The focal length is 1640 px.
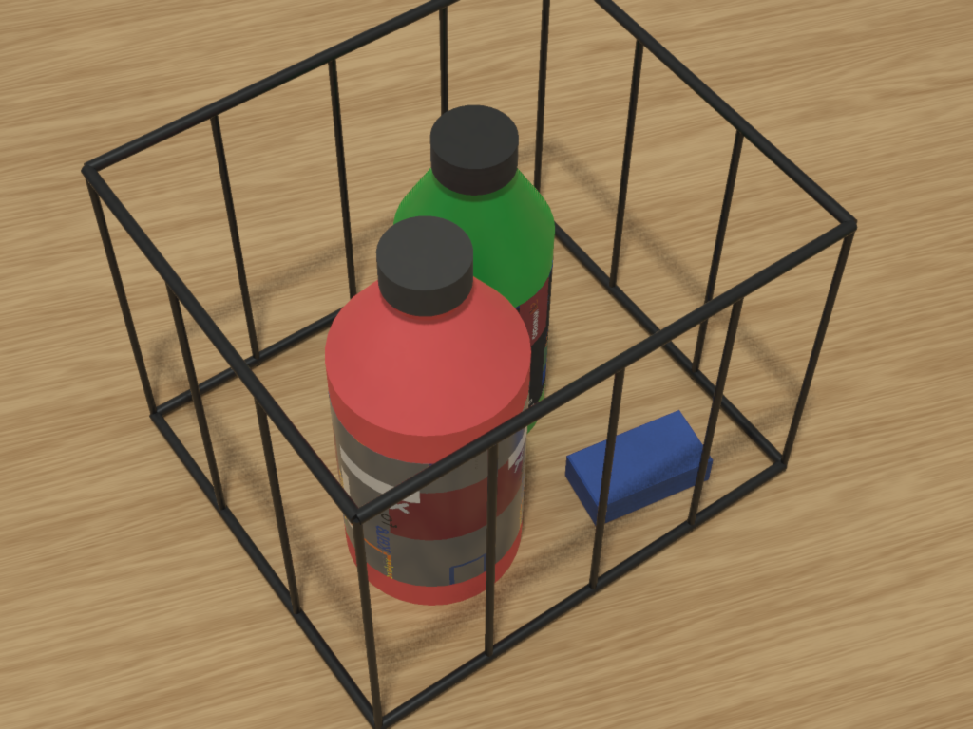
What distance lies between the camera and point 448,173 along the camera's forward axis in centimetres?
54.9

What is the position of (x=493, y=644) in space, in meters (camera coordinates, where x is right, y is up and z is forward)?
(0.003, -0.104, 0.604)

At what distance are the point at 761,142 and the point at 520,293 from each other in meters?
0.099

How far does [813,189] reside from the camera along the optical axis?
21.36 inches

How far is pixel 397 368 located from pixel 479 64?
0.311 metres

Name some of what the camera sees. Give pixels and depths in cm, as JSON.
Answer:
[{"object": "block", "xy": [639, 466], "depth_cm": 63.7}]

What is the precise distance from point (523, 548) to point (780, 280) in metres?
0.176

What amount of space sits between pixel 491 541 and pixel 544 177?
0.853ft

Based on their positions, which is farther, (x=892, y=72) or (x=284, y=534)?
(x=892, y=72)

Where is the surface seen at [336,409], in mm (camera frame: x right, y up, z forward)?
(-50, -15, 544)

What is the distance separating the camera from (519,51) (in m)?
0.796

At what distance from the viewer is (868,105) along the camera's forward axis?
2.547ft

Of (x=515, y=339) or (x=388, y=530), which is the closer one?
(x=515, y=339)

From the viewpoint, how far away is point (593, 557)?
59.9cm

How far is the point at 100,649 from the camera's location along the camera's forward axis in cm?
60.6

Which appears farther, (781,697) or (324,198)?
(324,198)

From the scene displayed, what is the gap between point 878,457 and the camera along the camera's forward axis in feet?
2.163

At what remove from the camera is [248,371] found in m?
0.496
